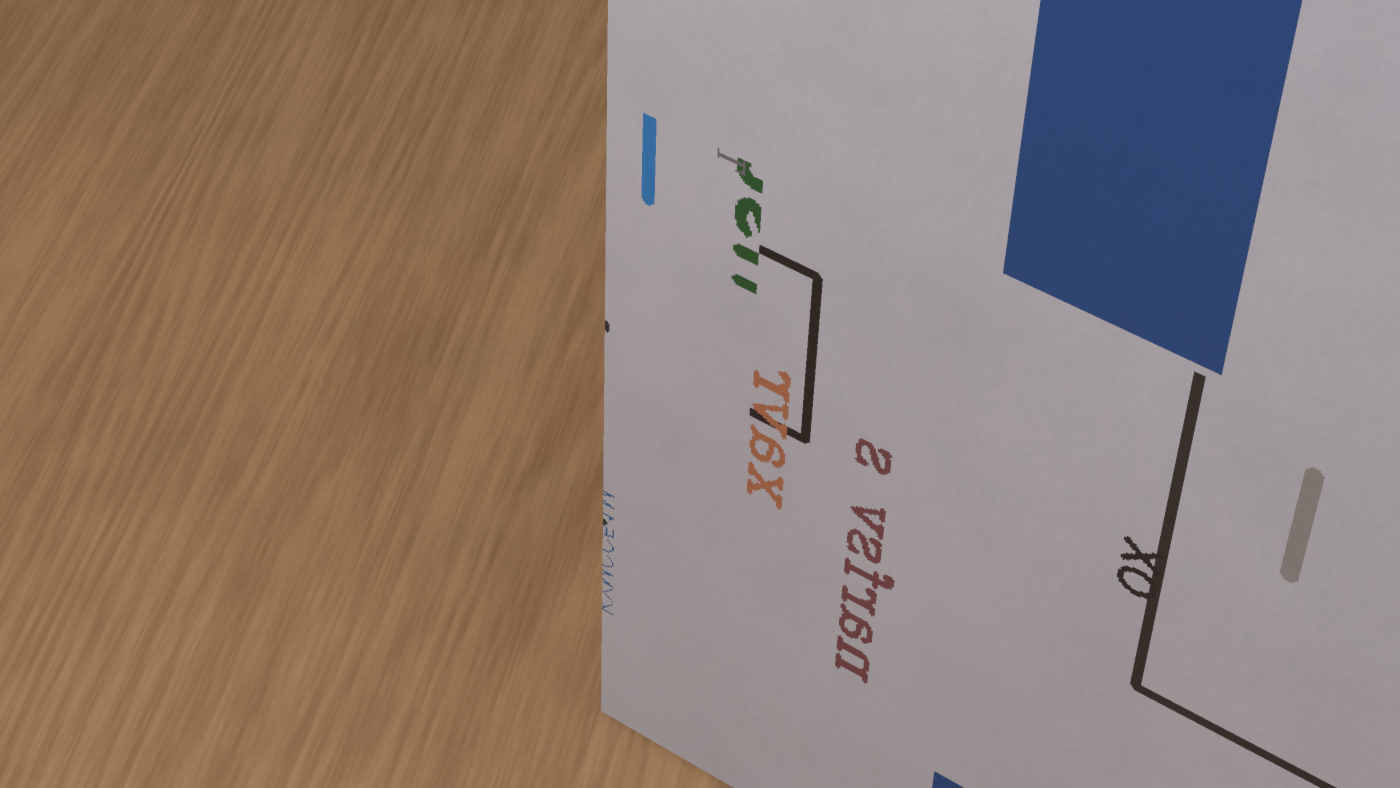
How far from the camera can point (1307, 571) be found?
33.5 cm

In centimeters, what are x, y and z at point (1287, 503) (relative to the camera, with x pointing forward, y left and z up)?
(33.1, -6.9, -1.3)

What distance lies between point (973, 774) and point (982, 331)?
80mm

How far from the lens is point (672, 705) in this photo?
1.421 ft

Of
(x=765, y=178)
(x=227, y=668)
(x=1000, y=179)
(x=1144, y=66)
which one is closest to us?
(x=1144, y=66)

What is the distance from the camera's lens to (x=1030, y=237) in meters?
0.332

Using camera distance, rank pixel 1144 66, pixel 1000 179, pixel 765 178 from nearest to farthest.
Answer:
pixel 1144 66 < pixel 1000 179 < pixel 765 178

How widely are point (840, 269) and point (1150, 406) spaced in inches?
1.73

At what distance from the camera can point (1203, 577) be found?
0.347 m

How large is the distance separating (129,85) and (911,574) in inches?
9.62

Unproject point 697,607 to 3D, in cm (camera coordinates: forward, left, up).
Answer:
(41.5, 0.0, -3.1)

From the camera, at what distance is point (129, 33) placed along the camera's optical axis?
573mm

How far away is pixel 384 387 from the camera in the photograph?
500 millimetres

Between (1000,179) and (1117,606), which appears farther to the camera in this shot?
(1117,606)

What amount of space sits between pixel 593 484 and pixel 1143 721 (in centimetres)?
14.0

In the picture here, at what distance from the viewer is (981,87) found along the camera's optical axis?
12.72 inches

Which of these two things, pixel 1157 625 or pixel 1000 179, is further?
pixel 1157 625

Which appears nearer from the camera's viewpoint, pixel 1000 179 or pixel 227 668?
pixel 1000 179

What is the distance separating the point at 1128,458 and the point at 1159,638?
2.8 cm

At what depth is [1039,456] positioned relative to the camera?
35.2cm

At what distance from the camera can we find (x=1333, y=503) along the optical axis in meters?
0.327

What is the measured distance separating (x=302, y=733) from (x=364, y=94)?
163 mm

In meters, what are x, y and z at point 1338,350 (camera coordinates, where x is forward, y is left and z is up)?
(0.313, -0.071, 0.005)
